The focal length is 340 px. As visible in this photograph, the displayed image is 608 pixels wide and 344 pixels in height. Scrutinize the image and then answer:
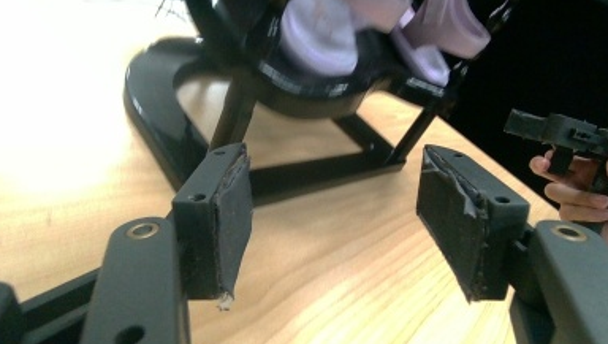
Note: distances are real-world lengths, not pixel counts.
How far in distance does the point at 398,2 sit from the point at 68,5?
13.50 inches

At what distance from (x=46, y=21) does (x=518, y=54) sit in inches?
48.59

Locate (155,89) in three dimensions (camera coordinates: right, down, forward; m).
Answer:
(-0.122, -0.068, 0.287)

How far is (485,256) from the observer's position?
7.8cm

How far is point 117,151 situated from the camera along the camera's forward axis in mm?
233

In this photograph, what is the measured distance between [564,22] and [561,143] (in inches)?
39.27

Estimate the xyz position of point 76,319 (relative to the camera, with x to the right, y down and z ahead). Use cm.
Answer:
(-4.1, 2.7, 6.3)

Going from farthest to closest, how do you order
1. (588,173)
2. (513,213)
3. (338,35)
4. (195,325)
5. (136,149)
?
(588,173) → (136,149) → (338,35) → (195,325) → (513,213)

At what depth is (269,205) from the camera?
256 mm

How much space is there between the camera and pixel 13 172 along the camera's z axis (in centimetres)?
18.9

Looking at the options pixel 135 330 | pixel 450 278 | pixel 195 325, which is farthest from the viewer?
pixel 450 278

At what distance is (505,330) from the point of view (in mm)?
263

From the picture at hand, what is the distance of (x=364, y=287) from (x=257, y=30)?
0.574ft

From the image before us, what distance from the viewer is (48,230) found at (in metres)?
0.173

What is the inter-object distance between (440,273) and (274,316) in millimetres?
162

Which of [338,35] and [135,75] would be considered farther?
[135,75]

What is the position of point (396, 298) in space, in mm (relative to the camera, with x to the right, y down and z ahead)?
(65, 89, 239)

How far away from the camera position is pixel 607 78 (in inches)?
37.95

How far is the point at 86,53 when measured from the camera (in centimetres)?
30.2

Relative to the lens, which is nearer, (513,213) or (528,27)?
(513,213)

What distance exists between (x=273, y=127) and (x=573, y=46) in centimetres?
111.0

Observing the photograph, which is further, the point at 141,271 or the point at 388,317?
the point at 388,317

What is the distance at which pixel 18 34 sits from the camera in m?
0.282
